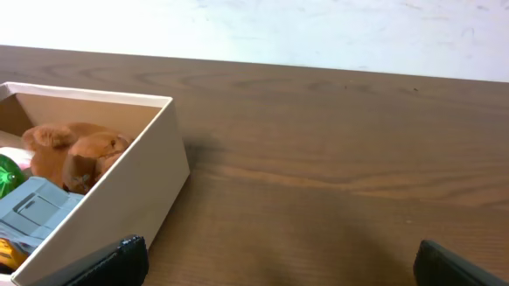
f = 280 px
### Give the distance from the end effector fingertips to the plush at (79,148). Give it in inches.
9.0 in

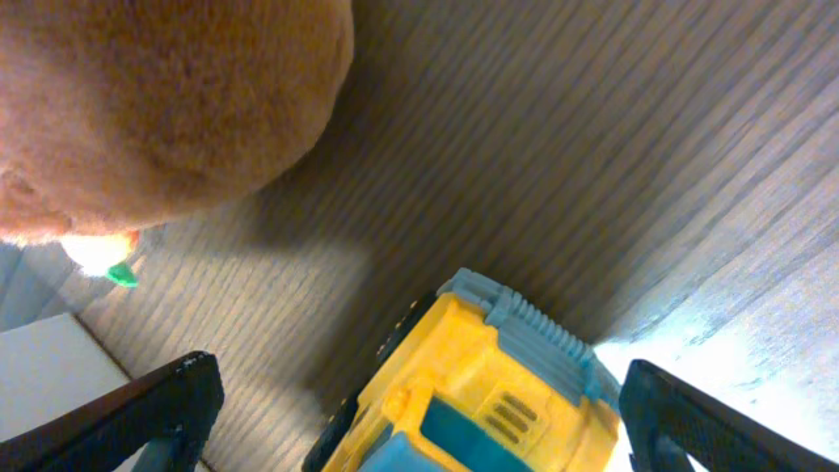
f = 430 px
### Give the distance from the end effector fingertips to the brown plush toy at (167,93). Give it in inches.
3.2 in

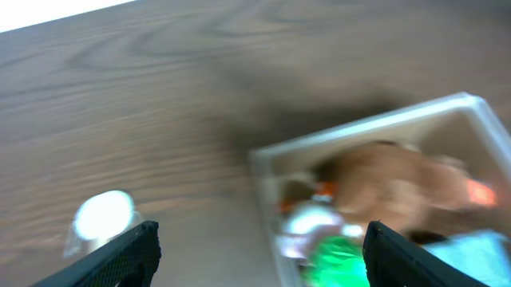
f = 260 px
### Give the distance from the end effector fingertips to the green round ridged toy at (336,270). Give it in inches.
4.7 in

